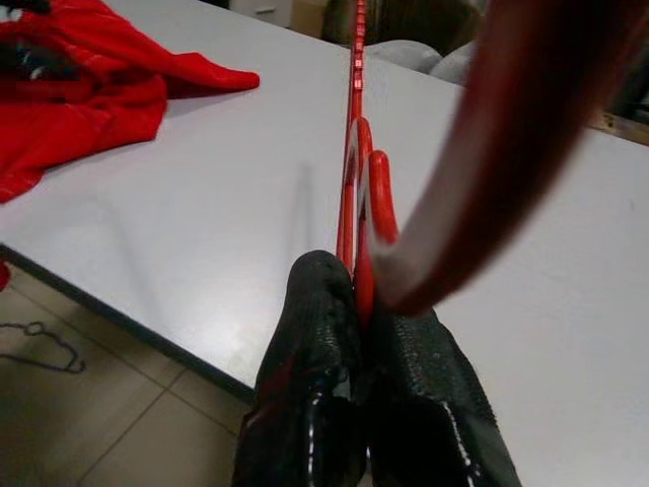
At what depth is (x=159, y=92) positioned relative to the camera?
1.374 ft

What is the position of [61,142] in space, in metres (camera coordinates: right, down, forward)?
(-0.202, -0.075, 0.314)

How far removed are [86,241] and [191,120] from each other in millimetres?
201

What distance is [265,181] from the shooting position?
0.349 meters

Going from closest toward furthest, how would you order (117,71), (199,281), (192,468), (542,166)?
(542,166)
(199,281)
(117,71)
(192,468)

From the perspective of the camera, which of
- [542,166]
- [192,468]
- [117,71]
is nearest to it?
[542,166]

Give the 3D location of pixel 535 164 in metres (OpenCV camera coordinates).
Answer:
(0.028, -0.010, 0.054)

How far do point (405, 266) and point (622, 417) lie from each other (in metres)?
0.217

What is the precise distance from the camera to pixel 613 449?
7.75 inches

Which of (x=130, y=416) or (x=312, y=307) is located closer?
(x=312, y=307)

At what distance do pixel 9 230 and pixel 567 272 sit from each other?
0.391 m

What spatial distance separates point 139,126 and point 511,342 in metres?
0.354

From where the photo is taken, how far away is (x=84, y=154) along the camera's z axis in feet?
1.101

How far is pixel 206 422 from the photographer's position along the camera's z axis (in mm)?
829

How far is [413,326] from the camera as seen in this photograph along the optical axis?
7.0 centimetres

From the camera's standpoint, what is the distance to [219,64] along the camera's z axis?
1.845 feet

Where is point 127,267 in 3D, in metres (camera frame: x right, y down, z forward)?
(-0.122, 0.017, 0.254)

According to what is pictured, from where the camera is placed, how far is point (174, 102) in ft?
1.476

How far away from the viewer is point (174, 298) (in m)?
0.239

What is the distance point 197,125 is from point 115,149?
88 millimetres

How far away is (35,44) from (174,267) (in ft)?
0.764

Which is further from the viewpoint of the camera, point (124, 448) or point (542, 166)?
point (124, 448)

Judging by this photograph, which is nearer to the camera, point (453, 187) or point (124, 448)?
point (453, 187)
